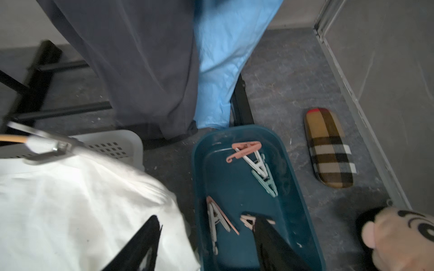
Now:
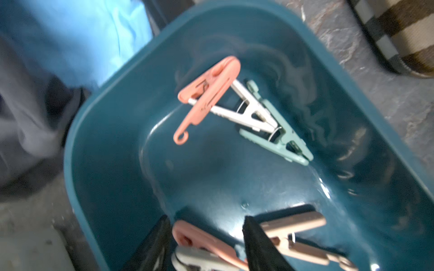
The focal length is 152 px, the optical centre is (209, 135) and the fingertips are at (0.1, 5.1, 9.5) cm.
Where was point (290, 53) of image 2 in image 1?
[280, 152]
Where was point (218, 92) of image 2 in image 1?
[249, 151]
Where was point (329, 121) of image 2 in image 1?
[288, 183]
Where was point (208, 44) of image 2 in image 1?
[253, 134]
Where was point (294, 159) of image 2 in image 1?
[270, 192]
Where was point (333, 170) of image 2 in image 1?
[285, 204]
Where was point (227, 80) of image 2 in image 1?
[254, 149]
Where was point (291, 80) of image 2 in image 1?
[278, 161]
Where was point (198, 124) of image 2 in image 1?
[237, 159]
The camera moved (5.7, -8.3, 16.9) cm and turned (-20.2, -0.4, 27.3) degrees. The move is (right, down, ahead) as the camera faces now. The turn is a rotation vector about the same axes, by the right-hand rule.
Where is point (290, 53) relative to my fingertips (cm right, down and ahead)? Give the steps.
In image 1: (280, 152)
Lens distortion: small, but non-square pixels can throw off triangulation
Estimated depth: about 8.9 cm
Right of the camera: about 4.8 cm
Down from the camera: about -4.5 cm
From the fingertips = (right, down, depth) - fingertips = (4.8, -4.5, 8.9) - (0.1, 5.1, 9.5) = (4.7, -9.6, -0.6) cm
Between the fingers? no
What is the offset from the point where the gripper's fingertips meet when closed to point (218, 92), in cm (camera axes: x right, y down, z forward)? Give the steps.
In image 1: (249, 151)
Lens distortion: small
With the camera's turn undone = (249, 151) rotated by (20.2, 0.4, -27.3) degrees = (242, 77)
Parallax in x = 242 - 218 = 24 px
Pixels from centre = 242 - 209 = 33 px
Depth = (focal length * move right - pixels from centre * move ahead) / parallax = (152 * 5.7 - 33 * 16.9) / 24 = (866.4 - 557.7) / 24 = 308.7 / 24 = 12.9 cm
Right of the camera: about 0.8 cm
Down from the camera: about -3.4 cm
From the fingertips = (right, down, depth) - fingertips = (0.8, -3.4, 12.9) - (0.1, 5.1, 9.5) = (0.7, -8.5, 3.4) cm
Between the fingers? no
